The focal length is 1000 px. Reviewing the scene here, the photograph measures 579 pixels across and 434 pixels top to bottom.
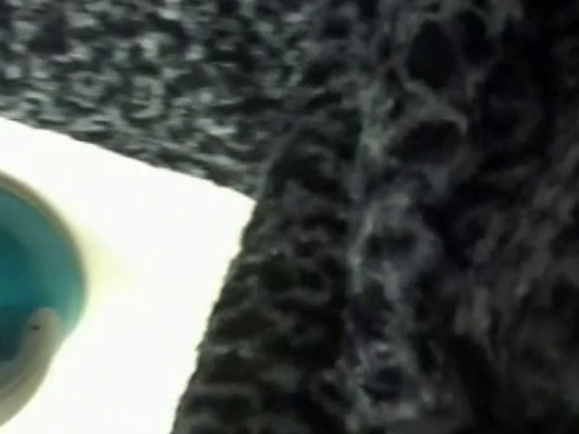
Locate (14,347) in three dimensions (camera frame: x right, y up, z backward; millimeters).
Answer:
(-128, -61, -465)

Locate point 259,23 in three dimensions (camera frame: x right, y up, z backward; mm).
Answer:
(-11, 71, -376)

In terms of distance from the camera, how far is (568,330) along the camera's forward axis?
0.463ft

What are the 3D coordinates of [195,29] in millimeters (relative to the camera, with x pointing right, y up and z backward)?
(-35, 69, -377)

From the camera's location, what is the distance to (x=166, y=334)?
55.0 centimetres

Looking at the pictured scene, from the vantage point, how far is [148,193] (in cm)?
49.6

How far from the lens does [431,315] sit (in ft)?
0.580

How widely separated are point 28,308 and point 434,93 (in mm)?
335

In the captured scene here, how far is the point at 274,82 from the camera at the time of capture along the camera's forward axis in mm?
381

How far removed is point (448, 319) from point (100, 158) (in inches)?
13.26

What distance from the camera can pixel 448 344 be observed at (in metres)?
0.169

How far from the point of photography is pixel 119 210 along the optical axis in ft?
1.652

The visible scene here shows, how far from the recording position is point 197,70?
38.2 centimetres

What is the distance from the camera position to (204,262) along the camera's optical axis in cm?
51.7
